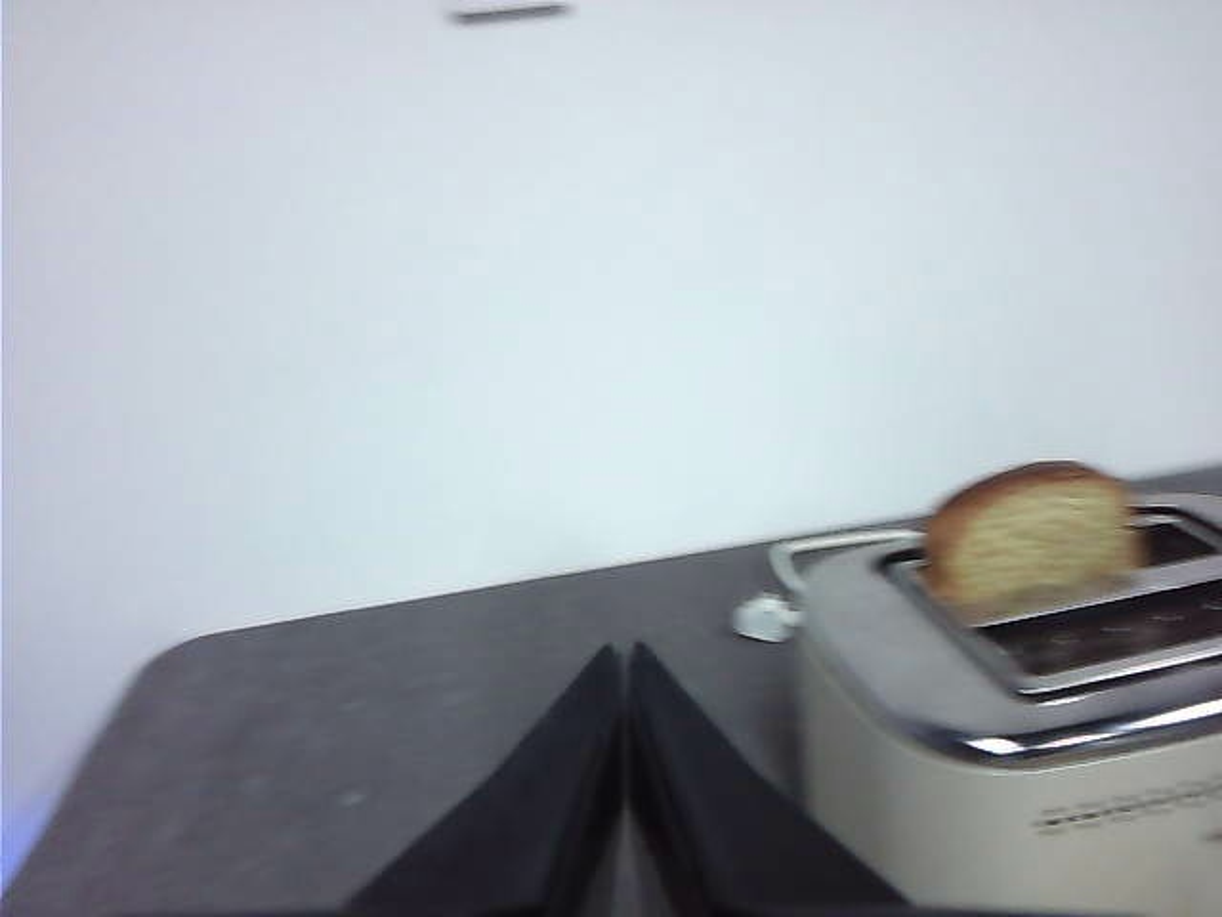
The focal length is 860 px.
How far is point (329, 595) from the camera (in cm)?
78.2
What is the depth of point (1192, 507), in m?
0.435
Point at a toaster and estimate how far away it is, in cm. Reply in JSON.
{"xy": [1024, 763], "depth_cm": 29.8}
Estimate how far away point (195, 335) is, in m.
0.689
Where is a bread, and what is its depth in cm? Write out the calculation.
Position in the image: (1041, 526)
Opposite edges: (928, 560), (1127, 506)
Size in pixels = sqrt((1127 - 928)**2 + (560 - 506)**2) = 206 px
Physical size ~ 9.5 cm
Depth = focal length * physical size / size in pixels = 860 * 9.5 / 206 = 39.7 cm
